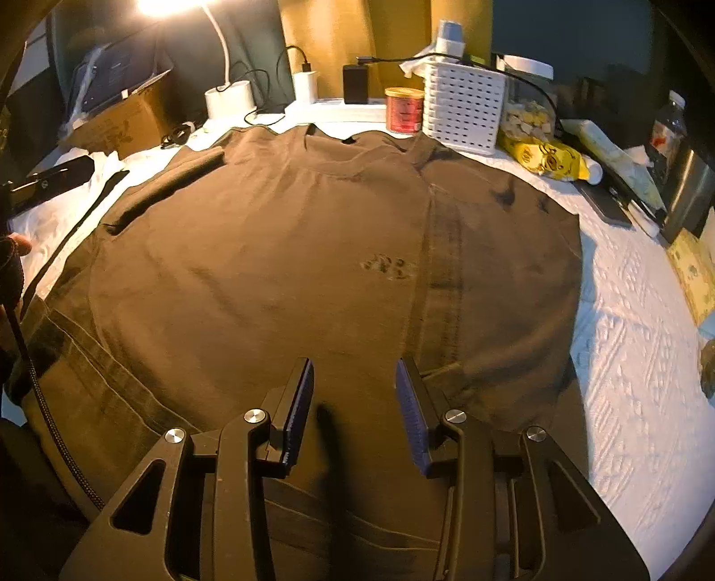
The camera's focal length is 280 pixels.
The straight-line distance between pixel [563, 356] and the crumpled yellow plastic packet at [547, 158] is 9.9 inches.
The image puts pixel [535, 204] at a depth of 8.1 inches.
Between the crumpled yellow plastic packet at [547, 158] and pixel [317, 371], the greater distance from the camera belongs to the crumpled yellow plastic packet at [547, 158].
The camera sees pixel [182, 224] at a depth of 8.8 inches.
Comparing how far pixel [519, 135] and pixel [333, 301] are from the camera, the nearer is pixel [333, 301].
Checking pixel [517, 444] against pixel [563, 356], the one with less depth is pixel [517, 444].
